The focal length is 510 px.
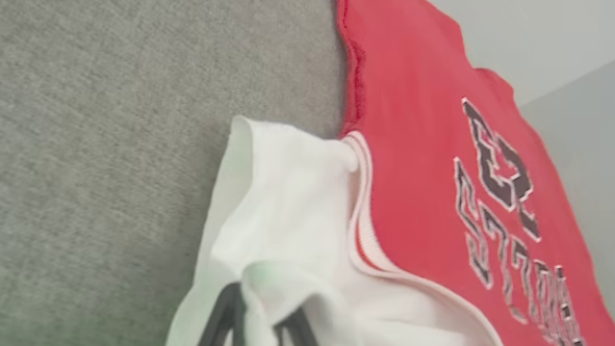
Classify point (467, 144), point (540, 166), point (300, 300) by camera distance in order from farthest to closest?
point (540, 166)
point (467, 144)
point (300, 300)

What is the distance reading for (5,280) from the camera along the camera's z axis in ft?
0.324

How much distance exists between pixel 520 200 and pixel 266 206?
10.10 inches

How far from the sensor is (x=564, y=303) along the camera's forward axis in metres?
0.334

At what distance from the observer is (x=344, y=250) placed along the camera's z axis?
170mm

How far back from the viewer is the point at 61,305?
0.345ft

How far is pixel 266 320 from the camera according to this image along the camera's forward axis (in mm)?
82

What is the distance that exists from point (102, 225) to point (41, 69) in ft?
0.135

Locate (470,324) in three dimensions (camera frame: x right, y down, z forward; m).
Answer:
(0.059, 0.055, 0.183)

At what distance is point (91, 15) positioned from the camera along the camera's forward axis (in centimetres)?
14.1

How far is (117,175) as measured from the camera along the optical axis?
0.127 m

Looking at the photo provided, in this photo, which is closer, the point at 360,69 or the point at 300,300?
the point at 300,300

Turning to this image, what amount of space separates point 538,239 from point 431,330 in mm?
205

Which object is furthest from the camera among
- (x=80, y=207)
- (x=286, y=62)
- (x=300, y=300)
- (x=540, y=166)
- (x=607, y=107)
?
(x=607, y=107)

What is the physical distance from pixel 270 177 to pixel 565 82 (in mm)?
717

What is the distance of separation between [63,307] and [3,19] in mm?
70

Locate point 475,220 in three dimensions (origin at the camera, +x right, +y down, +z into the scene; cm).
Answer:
(8.6, 2.5, 26.9)

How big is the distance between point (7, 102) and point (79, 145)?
0.71 inches

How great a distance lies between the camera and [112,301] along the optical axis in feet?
0.373

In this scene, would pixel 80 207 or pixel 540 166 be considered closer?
pixel 80 207

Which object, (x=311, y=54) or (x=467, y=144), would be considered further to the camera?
(x=467, y=144)

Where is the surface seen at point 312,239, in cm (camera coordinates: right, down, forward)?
(0.2, 2.1, 15.7)

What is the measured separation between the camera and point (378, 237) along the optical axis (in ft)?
0.616
